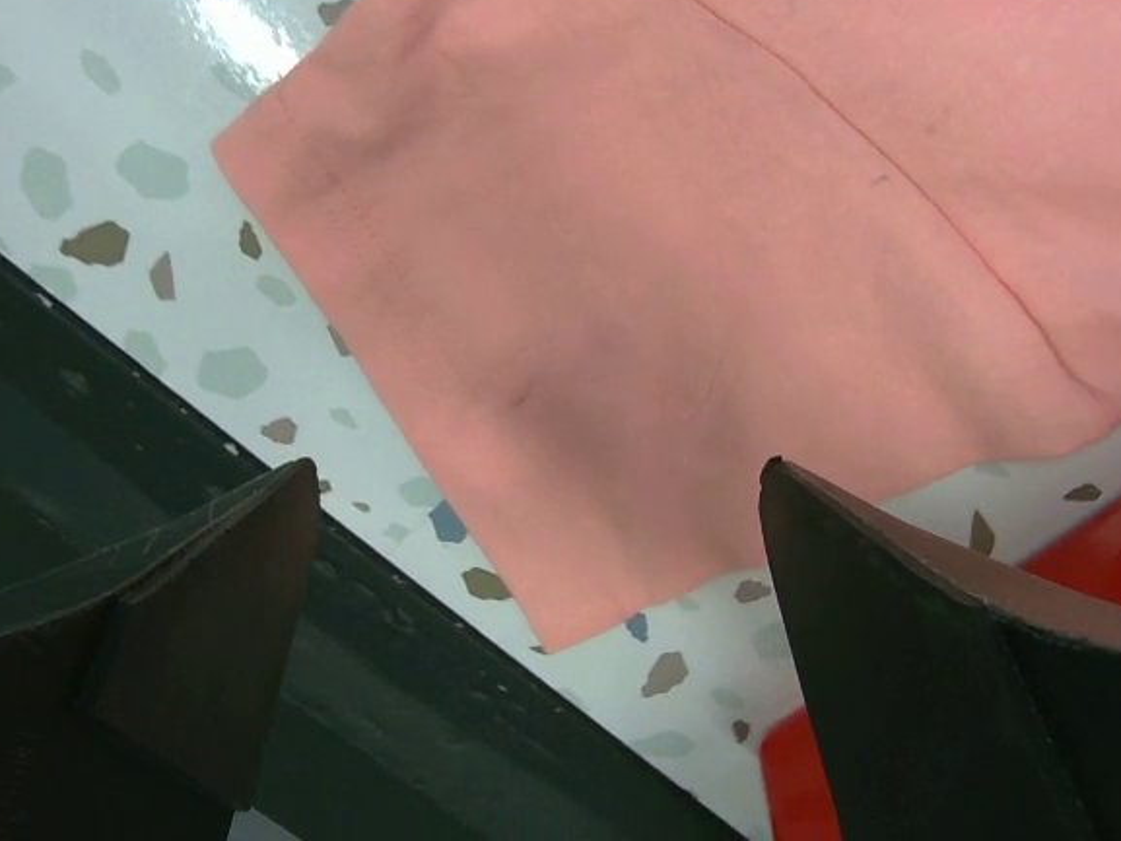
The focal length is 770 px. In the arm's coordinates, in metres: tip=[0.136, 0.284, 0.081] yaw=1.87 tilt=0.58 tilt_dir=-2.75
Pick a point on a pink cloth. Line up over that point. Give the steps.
Pink cloth: at (655, 201)
Spot straight below the gripper: (553, 376)
Error right in the image ≈ 0.026 m
Error up in the image ≈ 0.048 m
Image right, in the arm's axes = (cos(yaw), sin(yaw)) = (cos(1.87), sin(1.87)) = (-0.295, 0.956)
Image up, in the arm's axes = (-sin(yaw), cos(yaw)) = (-0.956, -0.295)
Move = error right * image right + error up * image up = 0.026 * (-0.295, 0.956) + 0.048 * (-0.956, -0.295) = (-0.054, 0.011) m
Goal = tip + move = (0.136, 0.284) + (-0.054, 0.011) = (0.082, 0.295) m
Distance to move = sqrt((-0.054)^2 + 0.011^2) = 0.055 m
Lined up to begin with (within 0.02 m)? 0.055 >= 0.02, so no
